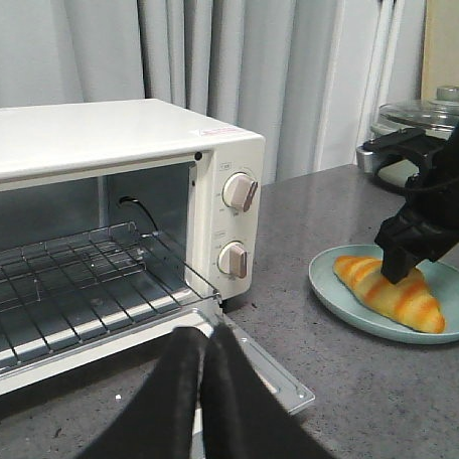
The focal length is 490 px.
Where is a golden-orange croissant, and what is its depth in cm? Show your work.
Position in the image: (408, 302)
Endpoints: (334, 265), (439, 309)
Size in the image = √((439 - 334)² + (309 - 265)²) = 114 px
Physical size ≈ 13.5 cm
Depth = focal length · physical size / size in the image = 490 · 13.5 / 114 = 58.0 cm
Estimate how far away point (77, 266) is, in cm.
55.5
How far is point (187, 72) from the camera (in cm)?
78.1
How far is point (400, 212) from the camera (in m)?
0.515
